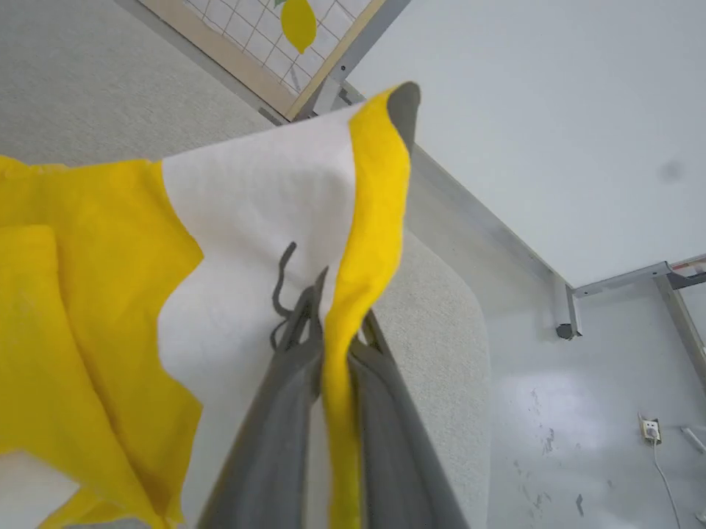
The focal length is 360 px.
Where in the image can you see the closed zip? not in the image
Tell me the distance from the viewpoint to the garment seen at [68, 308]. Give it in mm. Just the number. 123
